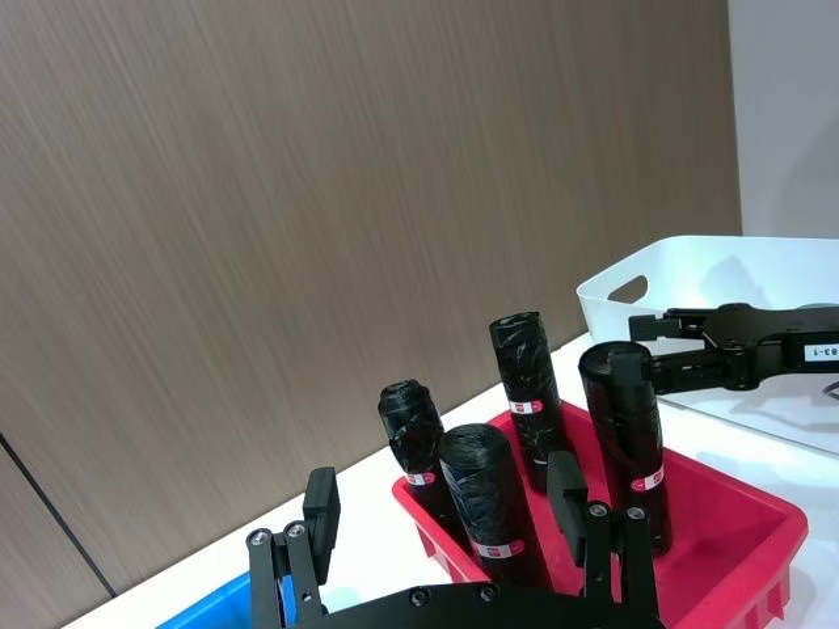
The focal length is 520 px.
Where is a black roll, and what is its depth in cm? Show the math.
Location: (476, 452)
Edges: (463, 520), (525, 500)
Size in the image = √((525 − 463)² + (520 − 500)²) = 65 px
True size ≈ 3.9 cm
Distance from the camera = focal length × true size / size in the image = 520 × 3.9 / 65 = 31.2 cm
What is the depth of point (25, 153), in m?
0.421
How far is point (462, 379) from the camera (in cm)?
64.9
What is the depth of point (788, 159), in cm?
74.3
